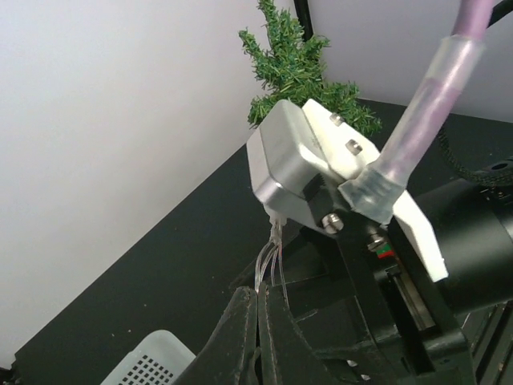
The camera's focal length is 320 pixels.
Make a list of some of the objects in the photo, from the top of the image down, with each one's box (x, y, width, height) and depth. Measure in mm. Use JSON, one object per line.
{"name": "green artificial plant", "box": [239, 0, 142, 135], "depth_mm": 405}
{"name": "white plastic basket", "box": [101, 330, 95, 55], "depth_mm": 524}

